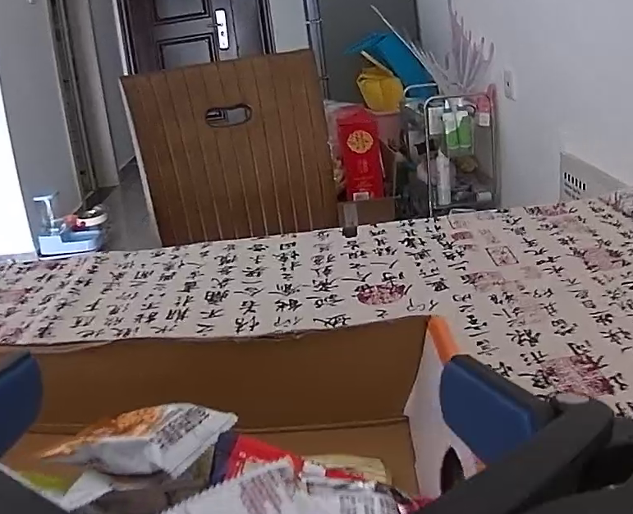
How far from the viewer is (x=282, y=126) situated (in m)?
1.20

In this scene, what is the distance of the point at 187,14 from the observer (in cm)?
441.8

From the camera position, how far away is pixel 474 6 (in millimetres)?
2021

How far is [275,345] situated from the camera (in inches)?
12.94

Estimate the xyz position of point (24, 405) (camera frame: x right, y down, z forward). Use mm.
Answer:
(-58, 31, 110)

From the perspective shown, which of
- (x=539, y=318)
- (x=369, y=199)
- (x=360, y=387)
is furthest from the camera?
(x=369, y=199)

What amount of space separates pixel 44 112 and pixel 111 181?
108.0 centimetres

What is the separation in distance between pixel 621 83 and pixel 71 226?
2.49m

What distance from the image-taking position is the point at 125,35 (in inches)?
174.14

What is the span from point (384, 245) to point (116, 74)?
165.81 inches

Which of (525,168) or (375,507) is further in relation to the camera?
(525,168)

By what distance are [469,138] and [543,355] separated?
1.62 metres

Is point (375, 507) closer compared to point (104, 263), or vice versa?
point (375, 507)

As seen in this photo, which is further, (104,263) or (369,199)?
(369,199)

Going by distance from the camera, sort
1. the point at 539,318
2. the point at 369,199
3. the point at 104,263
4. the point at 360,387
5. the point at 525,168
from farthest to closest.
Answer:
the point at 369,199, the point at 525,168, the point at 104,263, the point at 539,318, the point at 360,387

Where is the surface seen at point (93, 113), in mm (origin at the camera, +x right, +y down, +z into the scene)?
(-1466, -942, 3768)

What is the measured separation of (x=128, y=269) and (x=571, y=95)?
1229 mm

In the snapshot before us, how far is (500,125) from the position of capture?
1.99 metres

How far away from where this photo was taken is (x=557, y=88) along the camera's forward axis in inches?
58.48

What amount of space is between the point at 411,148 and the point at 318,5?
112.3cm

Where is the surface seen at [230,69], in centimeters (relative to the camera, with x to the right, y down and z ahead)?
(-17.0, -37.7, 118.2)

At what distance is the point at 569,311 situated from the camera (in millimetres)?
448

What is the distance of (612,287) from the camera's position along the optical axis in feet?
1.56
